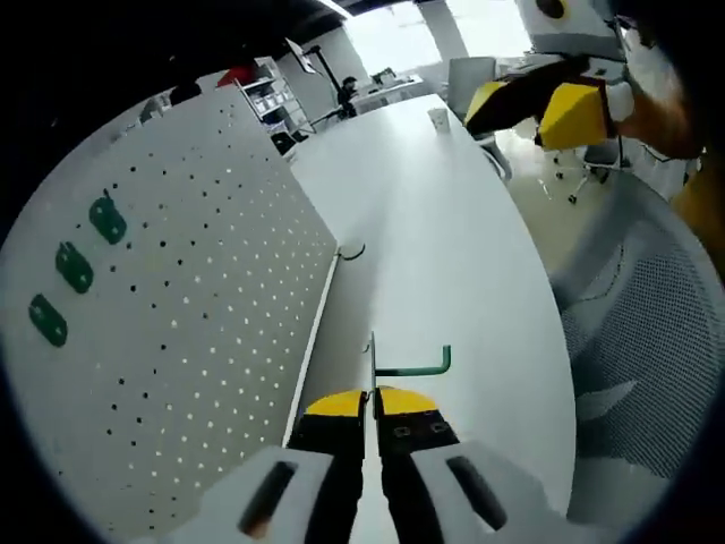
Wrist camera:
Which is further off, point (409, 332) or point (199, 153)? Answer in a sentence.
Ranking point (409, 332) and point (199, 153) by depth, the farther comes out as point (409, 332).

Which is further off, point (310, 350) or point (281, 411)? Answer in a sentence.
Ranking point (310, 350) and point (281, 411) by depth, the farther comes out as point (310, 350).

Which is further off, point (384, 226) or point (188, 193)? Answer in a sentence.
Ranking point (384, 226) and point (188, 193) by depth, the farther comes out as point (384, 226).

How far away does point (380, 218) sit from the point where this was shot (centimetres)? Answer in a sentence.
Along the camera's viewing axis, point (380, 218) is 50.0 cm out.

